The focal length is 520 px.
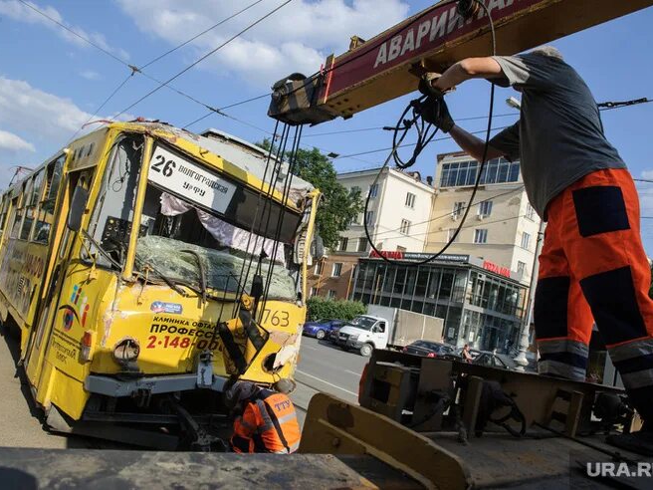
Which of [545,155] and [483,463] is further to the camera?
[545,155]

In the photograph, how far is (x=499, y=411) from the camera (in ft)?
6.89

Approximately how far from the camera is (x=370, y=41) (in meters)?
4.21

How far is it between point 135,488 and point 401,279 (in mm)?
42117

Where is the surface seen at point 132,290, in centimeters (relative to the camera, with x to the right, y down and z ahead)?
(-169, 40, 449)

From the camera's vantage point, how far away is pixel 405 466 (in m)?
1.40

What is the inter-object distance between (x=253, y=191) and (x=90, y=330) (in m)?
2.40

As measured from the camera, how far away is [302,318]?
5933mm

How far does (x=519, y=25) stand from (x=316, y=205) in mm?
3702

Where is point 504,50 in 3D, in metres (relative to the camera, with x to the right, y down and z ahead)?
(1.14, -1.24, 3.34)

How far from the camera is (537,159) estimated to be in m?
2.45

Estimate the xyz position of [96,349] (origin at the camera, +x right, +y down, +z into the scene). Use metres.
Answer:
(-1.91, 0.86, 4.26)

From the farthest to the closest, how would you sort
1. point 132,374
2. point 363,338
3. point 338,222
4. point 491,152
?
point 338,222, point 363,338, point 132,374, point 491,152

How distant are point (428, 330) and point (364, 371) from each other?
34.2 meters

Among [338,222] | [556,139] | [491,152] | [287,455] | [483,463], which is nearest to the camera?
[287,455]

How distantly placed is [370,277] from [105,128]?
130ft

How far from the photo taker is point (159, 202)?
526 cm

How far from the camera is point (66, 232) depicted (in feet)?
18.8

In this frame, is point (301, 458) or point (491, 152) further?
point (491, 152)

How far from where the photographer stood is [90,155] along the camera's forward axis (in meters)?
5.62

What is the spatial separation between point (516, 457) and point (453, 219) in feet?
153

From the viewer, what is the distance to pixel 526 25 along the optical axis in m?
3.06

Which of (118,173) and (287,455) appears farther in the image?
(118,173)
